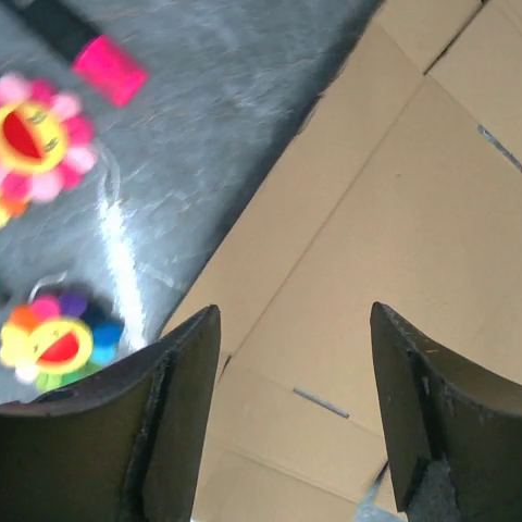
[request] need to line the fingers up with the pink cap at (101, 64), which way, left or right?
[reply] left
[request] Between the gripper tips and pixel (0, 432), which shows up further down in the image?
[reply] pixel (0, 432)
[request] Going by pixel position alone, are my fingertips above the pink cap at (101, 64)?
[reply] no
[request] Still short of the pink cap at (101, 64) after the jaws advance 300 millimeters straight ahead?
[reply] no
